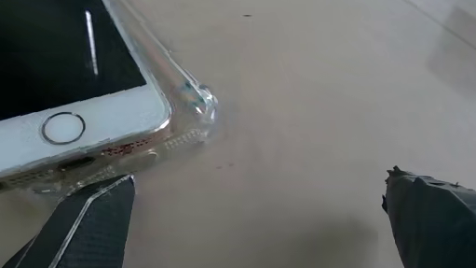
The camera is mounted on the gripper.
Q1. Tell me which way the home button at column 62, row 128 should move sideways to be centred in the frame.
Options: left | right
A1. right

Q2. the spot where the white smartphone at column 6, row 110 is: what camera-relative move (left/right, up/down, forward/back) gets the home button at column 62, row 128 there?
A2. left 1.7 cm, up 0.5 cm, forward 0.2 cm

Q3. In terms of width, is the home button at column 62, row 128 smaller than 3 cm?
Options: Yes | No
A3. Yes

